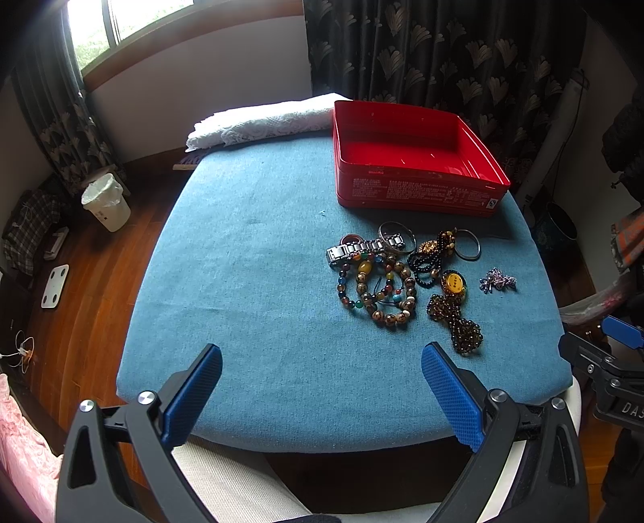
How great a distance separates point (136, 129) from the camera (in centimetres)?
94.6

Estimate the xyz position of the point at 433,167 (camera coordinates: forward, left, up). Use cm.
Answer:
(36.6, -19.2, 18.2)

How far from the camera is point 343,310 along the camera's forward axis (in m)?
0.242

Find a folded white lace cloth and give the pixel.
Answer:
[262,121]

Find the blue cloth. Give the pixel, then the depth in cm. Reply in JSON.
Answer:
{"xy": [250, 282], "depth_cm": 26.1}

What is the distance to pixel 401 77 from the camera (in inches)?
26.04

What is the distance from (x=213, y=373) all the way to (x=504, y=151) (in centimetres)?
141.8

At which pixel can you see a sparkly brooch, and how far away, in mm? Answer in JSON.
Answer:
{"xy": [498, 281], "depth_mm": 247}

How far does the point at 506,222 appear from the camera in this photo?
0.304m

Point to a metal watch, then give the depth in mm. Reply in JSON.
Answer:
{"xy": [362, 248], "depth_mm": 267}

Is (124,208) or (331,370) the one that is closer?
(331,370)

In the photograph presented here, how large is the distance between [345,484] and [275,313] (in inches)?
24.50

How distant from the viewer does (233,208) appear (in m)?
0.320

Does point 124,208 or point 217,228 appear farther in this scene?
point 124,208

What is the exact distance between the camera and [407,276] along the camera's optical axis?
9.94 inches

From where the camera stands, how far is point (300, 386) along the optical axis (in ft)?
0.671

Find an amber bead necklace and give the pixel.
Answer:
[459,322]

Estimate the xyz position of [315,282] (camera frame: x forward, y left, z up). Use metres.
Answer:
(0.260, 0.007, -0.010)

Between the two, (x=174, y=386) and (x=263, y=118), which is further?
(x=263, y=118)

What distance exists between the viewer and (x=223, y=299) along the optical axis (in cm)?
24.9

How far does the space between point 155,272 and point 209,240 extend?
0.086 meters

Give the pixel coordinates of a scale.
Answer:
(54, 286)

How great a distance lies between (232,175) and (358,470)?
0.775m
